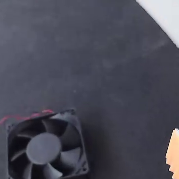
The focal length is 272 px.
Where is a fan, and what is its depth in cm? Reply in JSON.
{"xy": [47, 152], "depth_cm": 30.2}
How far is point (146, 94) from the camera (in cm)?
36.9
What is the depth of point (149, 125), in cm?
33.4
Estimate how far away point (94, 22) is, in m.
0.52
